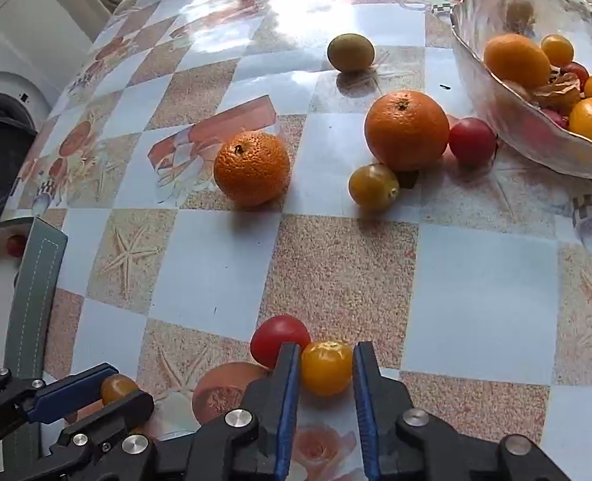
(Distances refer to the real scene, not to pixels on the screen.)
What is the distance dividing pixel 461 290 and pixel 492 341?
0.025 m

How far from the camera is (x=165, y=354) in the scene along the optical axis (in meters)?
0.160

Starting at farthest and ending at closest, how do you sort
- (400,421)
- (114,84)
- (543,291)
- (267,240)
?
(114,84), (267,240), (543,291), (400,421)

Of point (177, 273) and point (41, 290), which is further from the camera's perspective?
point (41, 290)

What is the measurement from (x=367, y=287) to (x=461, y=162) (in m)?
0.076

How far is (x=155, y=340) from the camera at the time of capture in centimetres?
16.5

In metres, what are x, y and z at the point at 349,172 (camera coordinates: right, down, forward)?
(0.026, -0.034, 0.164)

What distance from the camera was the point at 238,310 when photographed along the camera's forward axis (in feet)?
0.511

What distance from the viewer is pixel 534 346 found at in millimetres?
108

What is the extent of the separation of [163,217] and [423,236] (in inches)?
5.71

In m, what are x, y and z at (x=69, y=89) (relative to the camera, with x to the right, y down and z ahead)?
(-0.309, -0.210, 0.354)

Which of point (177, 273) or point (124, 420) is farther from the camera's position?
point (177, 273)

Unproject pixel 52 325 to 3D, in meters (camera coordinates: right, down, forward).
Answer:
(-0.183, 0.058, 0.200)

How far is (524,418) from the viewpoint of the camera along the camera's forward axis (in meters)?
0.099

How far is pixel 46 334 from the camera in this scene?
200mm

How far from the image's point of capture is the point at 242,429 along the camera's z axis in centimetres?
7.0

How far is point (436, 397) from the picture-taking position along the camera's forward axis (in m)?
0.115

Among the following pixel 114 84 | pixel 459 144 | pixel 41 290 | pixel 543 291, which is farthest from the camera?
pixel 114 84

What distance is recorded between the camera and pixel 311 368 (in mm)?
114

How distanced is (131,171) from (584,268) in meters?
0.276

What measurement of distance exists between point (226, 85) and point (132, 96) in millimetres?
111

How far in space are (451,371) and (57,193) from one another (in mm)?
329

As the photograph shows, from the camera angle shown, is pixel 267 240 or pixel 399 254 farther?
pixel 267 240
